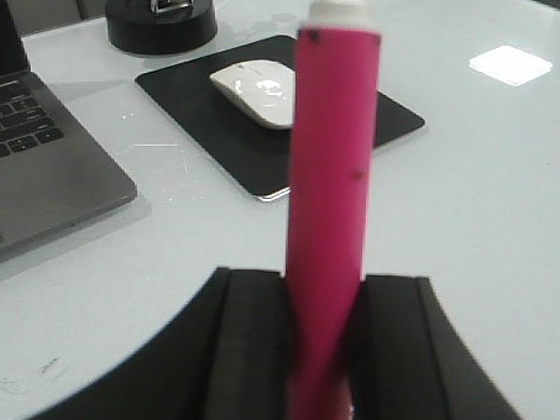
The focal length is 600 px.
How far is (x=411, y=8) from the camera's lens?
2.158 feet

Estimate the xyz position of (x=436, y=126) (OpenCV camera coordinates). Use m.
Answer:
(0.125, -0.066, 0.474)

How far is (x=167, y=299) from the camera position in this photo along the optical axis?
0.348 m

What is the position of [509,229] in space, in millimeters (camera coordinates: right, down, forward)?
(147, 12, 381)

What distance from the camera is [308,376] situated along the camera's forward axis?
0.113 m

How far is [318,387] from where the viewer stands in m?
0.114

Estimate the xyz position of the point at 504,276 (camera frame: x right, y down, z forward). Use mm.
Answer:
(132, 39, 350)

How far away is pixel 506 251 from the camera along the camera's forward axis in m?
0.366

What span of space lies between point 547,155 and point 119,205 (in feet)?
1.007

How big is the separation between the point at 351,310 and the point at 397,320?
0.041 ft

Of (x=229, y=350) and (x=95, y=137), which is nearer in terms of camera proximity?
(x=229, y=350)

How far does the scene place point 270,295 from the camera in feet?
0.341

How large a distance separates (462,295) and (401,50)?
0.314 meters

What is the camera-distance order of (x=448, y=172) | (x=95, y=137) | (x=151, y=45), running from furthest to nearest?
1. (x=151, y=45)
2. (x=95, y=137)
3. (x=448, y=172)

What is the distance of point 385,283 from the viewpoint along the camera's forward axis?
10.9 centimetres

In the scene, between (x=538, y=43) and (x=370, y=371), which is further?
(x=538, y=43)

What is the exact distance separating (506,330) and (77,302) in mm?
234

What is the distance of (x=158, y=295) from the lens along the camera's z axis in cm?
35.0

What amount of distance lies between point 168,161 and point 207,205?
6.1 centimetres

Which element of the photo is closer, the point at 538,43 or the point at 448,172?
the point at 448,172

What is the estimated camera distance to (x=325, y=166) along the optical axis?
10.0 cm

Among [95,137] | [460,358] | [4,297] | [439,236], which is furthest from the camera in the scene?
[95,137]

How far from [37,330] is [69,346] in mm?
22
